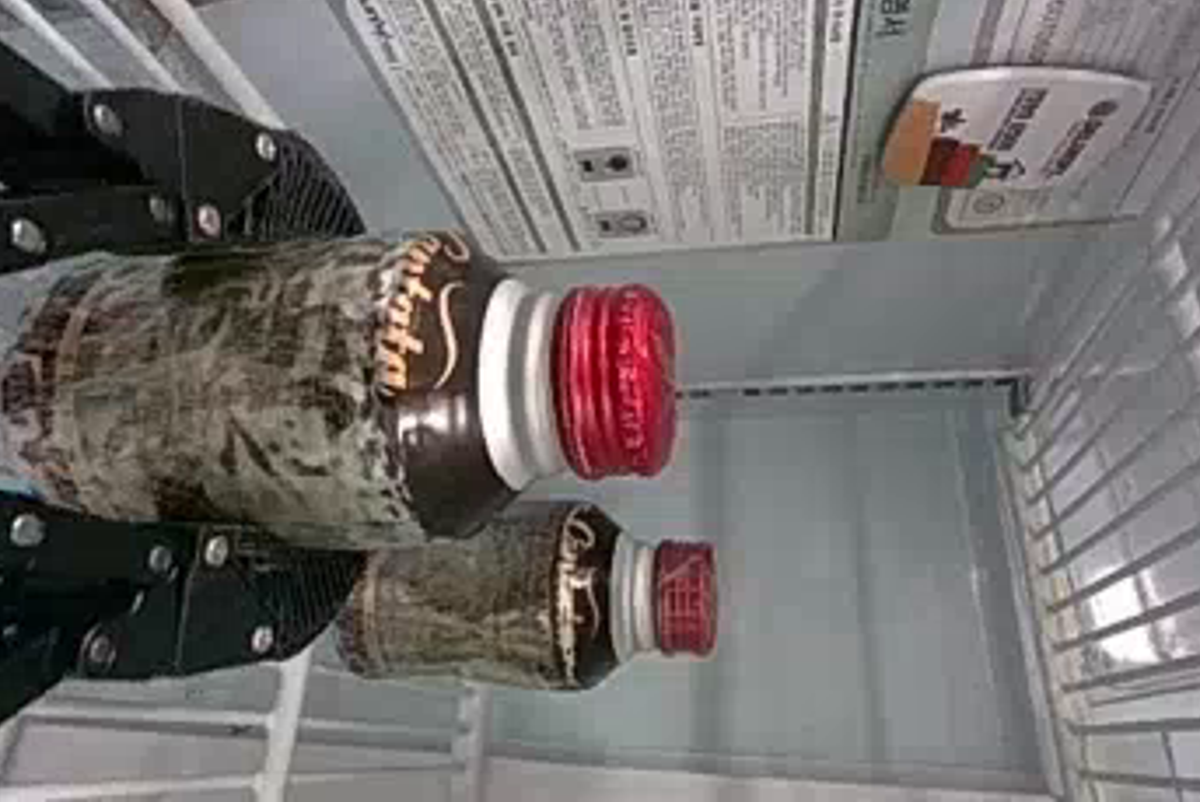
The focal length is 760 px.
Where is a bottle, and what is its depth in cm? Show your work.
Location: (523, 607)
Opposite edges: (526, 506), (526, 688)
Apparent size = 688 - 506 = 182 px
Real size ~ 5.9 cm
Distance = focal length * real size / apparent size = 760 * 5.9 / 182 = 24.6 cm
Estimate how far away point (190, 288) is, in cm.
13.7
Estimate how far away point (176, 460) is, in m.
0.131
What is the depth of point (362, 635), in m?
0.250
